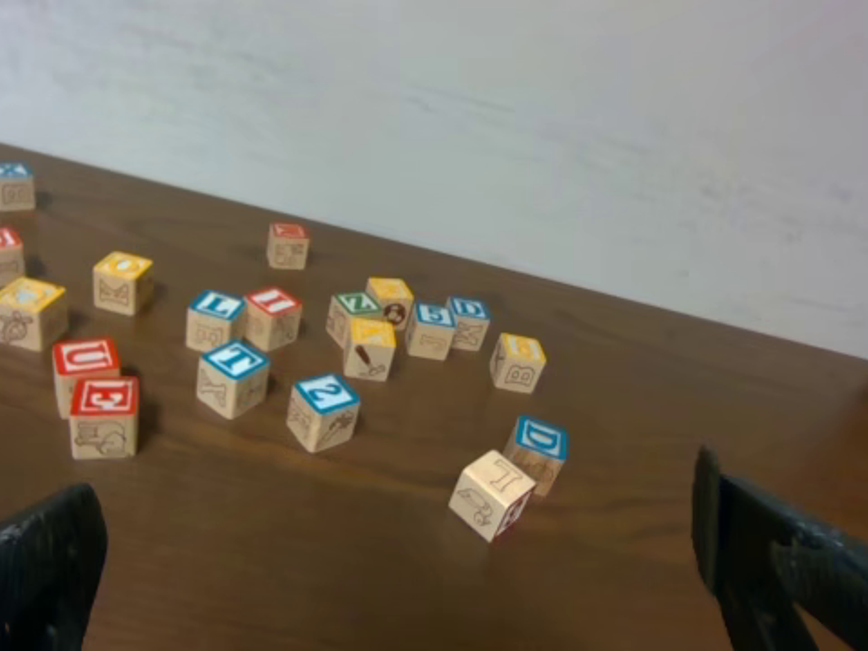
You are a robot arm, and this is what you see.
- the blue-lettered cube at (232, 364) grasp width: 4 centimeters.
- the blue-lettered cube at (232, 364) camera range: 34 centimeters.
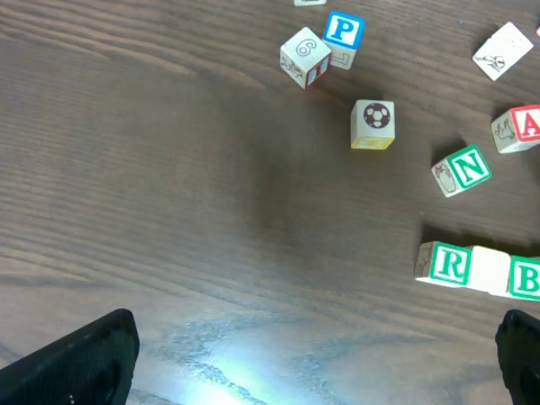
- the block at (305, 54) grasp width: 4 centimeters.
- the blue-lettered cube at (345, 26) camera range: 30 centimeters.
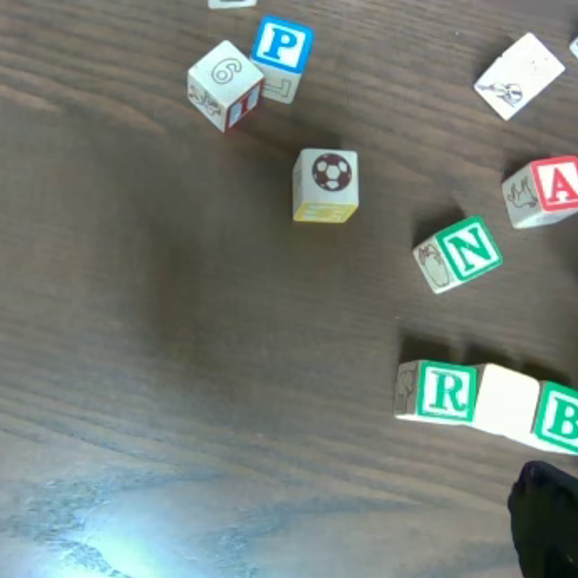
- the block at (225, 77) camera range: 29 centimeters.
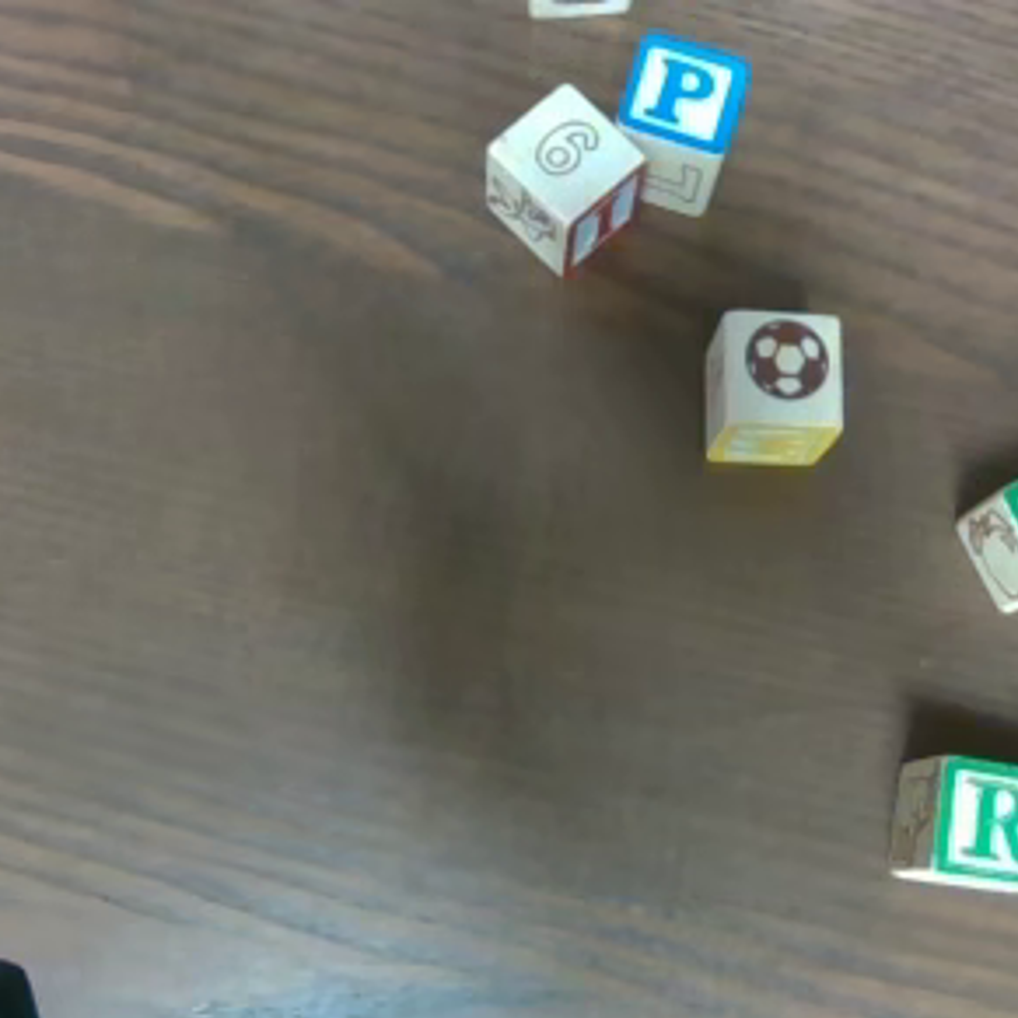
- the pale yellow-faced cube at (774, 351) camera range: 28 centimeters.
